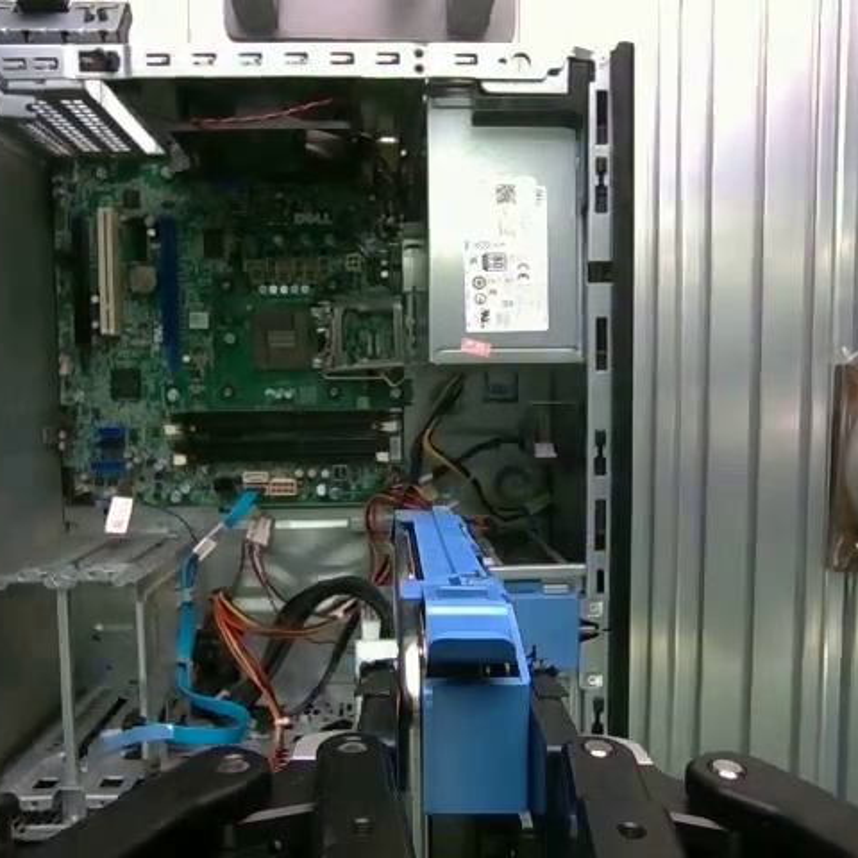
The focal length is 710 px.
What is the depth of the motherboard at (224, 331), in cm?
49.7
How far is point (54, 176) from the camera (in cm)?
48.5
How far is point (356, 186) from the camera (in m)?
0.491
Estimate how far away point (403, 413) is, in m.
0.500
